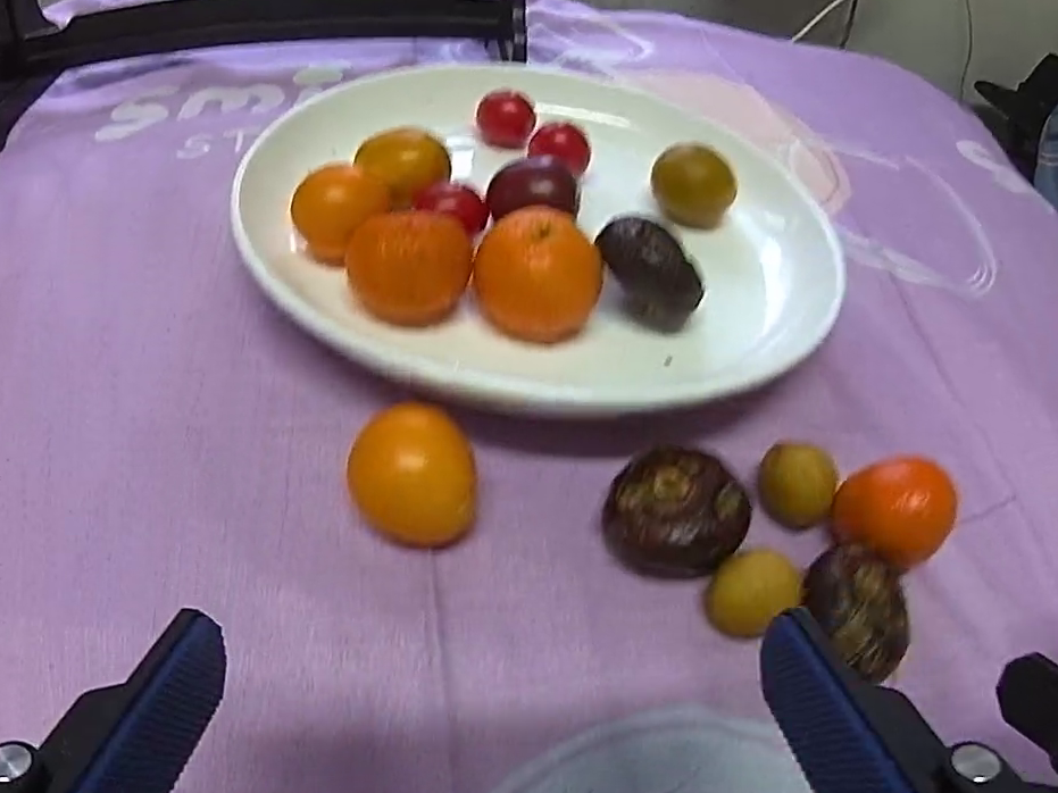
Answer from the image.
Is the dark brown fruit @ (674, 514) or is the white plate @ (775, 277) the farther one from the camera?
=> white plate
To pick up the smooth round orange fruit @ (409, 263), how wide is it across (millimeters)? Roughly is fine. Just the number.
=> 42
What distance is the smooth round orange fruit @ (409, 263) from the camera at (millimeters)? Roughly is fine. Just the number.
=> 225
